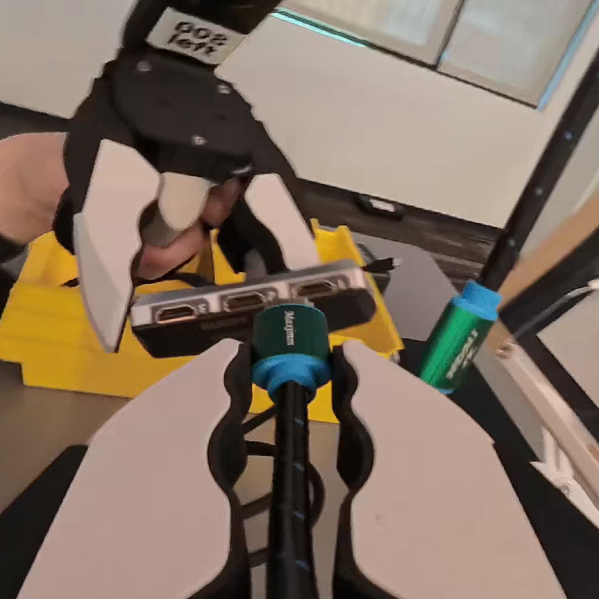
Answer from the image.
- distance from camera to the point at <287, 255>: 0.27 metres.
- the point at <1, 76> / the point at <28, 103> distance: 0.14 metres.
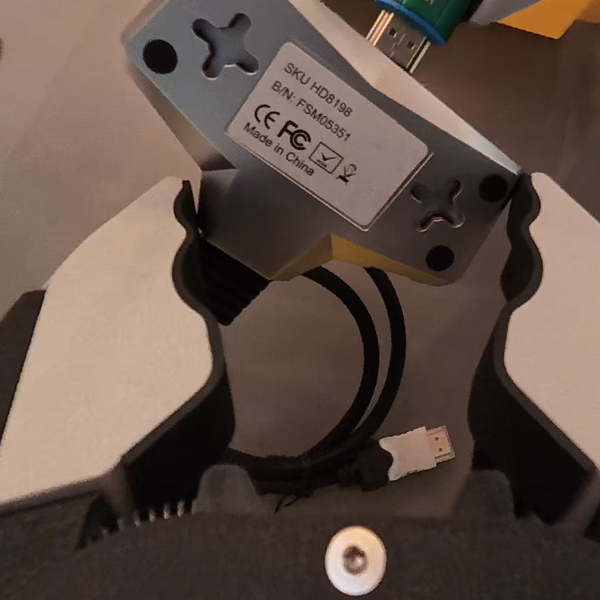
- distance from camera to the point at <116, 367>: 0.08 metres.
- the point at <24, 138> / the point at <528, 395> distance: 0.32 metres.
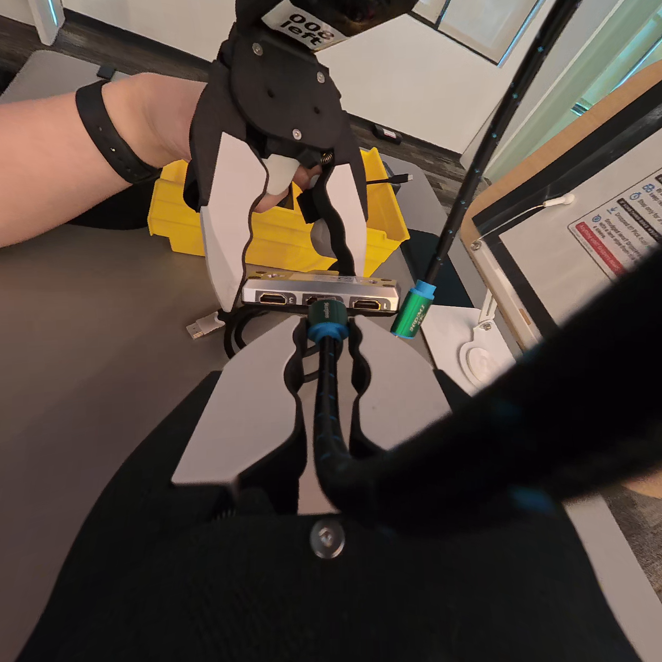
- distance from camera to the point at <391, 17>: 0.13 metres.
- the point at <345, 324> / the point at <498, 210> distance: 0.32 metres.
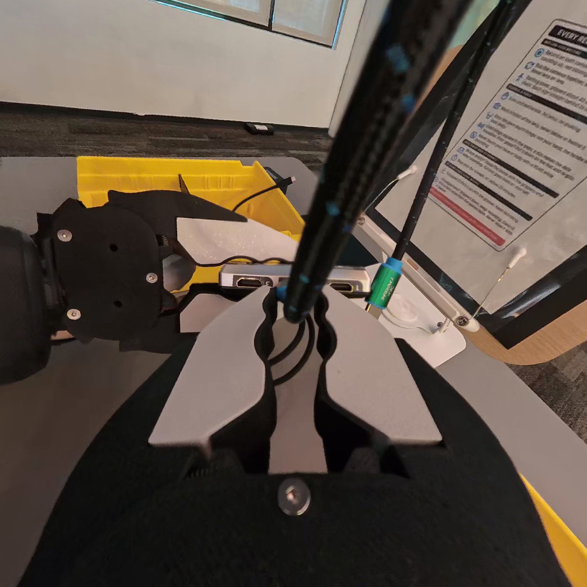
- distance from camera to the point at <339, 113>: 3.24 metres.
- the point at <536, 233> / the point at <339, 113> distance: 3.59 metres.
